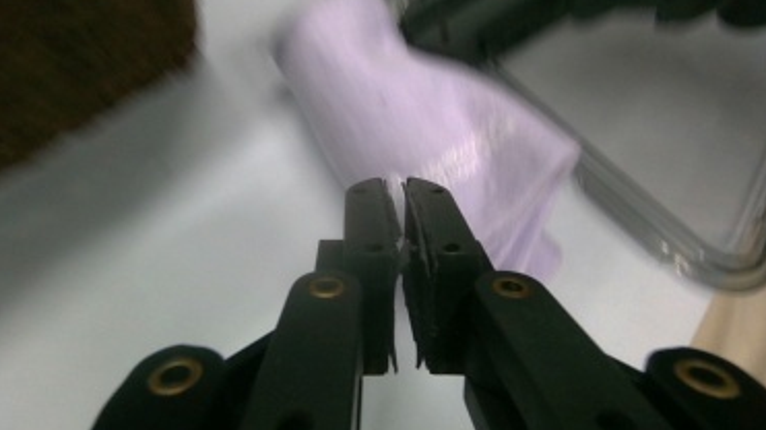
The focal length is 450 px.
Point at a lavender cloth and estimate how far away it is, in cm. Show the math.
Location: (407, 114)
Endpoints: (281, 31), (544, 222)
Size in pixels = √((544 − 281)² + (222 − 31)²) = 325 px
Real size ≈ 8.0 cm
Depth = focal length × real size / size in pixels = 450 × 8.0 / 325 = 11.1 cm
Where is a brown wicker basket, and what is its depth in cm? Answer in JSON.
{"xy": [54, 19], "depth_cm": 9.5}
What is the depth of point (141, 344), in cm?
11.7
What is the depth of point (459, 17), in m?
0.12
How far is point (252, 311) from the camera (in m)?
0.13
